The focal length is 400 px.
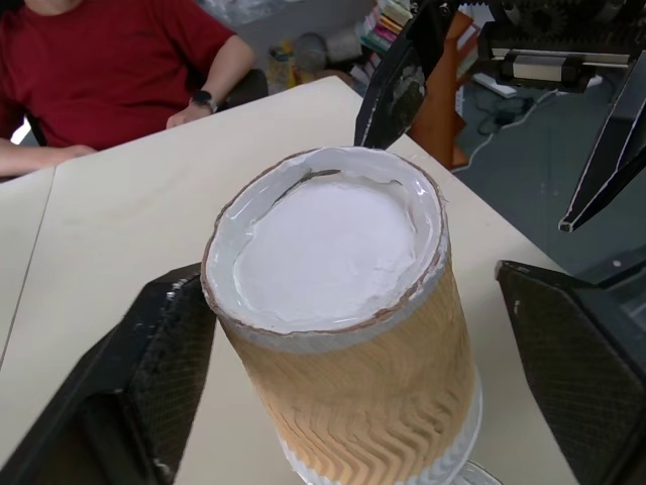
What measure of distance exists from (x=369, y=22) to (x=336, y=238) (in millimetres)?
1197

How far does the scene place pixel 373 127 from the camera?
0.480ft

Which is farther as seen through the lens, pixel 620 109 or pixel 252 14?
pixel 252 14

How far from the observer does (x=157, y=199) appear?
0.416 m

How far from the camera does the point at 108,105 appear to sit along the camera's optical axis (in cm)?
83.0

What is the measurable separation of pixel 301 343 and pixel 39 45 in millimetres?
1022

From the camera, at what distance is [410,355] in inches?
2.82

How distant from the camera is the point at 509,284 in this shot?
0.304 ft

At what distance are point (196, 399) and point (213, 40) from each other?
0.928 meters

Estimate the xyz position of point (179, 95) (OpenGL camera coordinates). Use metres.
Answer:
(-0.314, 0.324, -0.859)

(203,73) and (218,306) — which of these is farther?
(203,73)

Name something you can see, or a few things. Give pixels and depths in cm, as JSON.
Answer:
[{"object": "red shirt", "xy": [106, 72], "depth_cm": 81.9}, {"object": "cup", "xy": [343, 333], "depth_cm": 6.5}]

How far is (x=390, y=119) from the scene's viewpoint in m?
0.152

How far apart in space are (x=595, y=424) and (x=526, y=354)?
0.022m

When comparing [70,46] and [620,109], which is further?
[70,46]

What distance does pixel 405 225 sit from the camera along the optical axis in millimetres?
82

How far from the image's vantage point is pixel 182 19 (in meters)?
0.834

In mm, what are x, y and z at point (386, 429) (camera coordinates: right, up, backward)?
(12, -37, -79)
